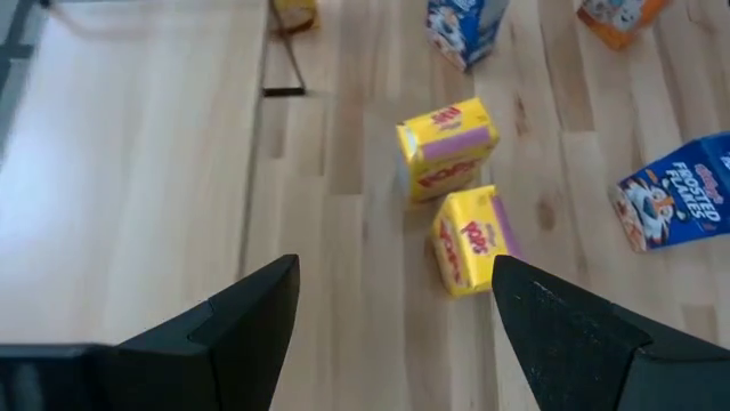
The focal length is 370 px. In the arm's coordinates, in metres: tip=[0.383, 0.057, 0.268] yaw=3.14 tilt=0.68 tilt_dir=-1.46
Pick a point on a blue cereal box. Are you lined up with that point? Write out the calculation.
Blue cereal box: at (670, 200)
Where the gripper would land if lowered straight down: (405, 317)
Error right in the image: about 0.234 m
Error up in the image: about 0.091 m
Image right, in the arm's axes = (cos(yaw), sin(yaw)) = (cos(3.14), sin(3.14)) = (-1.000, 0.002)
Image up, in the arm's axes = (-sin(yaw), cos(yaw)) = (-0.002, -1.000)
Move = error right * image right + error up * image up = 0.234 * (-1.000, 0.002) + 0.091 * (-0.002, -1.000) = (-0.234, -0.091) m
Target = tip + move = (0.383, 0.057) + (-0.234, -0.091) = (0.149, -0.034) m
Distance to move = sqrt((-0.234)^2 + (-0.091)^2) = 0.251 m
Lined up (within 0.02 m)? 0.251 >= 0.02, so no
